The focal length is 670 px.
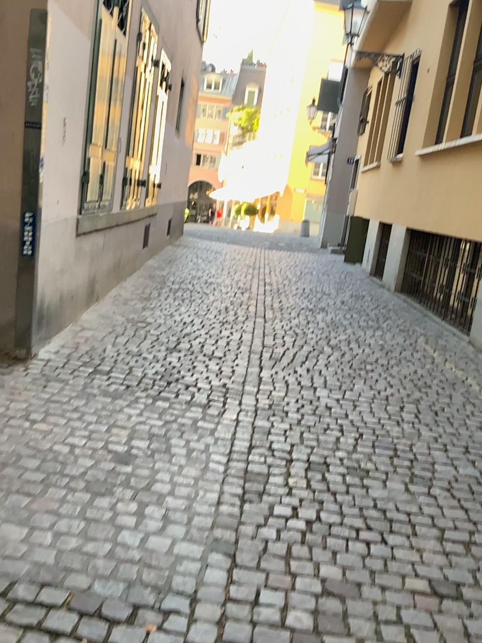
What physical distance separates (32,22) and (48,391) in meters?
2.16

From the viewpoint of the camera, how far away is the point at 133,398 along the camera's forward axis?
12.7 feet

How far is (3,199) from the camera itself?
4.08 m

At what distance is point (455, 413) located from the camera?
14.2 feet

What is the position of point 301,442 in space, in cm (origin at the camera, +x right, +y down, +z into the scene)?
(31, 63, 352)

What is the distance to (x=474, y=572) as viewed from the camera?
2446 mm

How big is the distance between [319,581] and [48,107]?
10.4ft

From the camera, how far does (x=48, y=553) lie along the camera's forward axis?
7.26 ft

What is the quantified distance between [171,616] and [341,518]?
3.15 ft

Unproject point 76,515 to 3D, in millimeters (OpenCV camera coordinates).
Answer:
(-609, 717, 2477)

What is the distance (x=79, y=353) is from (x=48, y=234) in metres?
0.82

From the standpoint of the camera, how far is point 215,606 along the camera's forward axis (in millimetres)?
2083

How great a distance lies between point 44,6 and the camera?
3.90 meters

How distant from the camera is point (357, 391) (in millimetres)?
4501

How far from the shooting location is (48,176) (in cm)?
423

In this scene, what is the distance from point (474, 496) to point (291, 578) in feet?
3.98

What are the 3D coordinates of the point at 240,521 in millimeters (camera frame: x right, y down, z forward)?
(-1, 778, 2622)

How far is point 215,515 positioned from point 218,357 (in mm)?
2352
